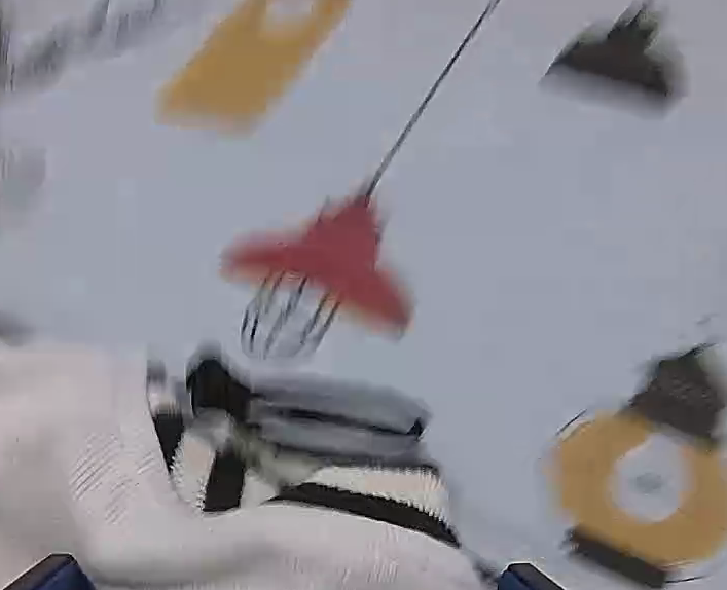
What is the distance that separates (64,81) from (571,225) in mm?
283

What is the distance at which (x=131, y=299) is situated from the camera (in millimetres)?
301

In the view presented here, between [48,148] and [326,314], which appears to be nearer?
[326,314]

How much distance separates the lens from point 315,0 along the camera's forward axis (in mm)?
392

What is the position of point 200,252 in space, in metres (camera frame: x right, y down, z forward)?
(-0.066, -0.018, 0.309)

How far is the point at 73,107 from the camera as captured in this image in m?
0.382

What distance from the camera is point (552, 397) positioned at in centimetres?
24.9

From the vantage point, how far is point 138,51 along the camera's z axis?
39.7cm

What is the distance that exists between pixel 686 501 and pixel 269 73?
0.265 metres

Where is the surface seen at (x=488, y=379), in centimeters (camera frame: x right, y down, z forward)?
(4.2, 2.8, 25.7)

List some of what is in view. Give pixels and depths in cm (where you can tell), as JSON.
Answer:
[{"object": "white cloth", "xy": [195, 524]}, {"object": "printed pale-blue sheet", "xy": [505, 164], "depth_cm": 30.6}]

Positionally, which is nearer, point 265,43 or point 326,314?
point 326,314

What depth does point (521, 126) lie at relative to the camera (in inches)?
12.46

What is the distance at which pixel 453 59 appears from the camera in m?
0.347

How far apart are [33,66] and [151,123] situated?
4.70 inches

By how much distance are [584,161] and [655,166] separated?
0.096 feet

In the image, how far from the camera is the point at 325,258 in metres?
0.296

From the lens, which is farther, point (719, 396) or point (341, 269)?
point (341, 269)
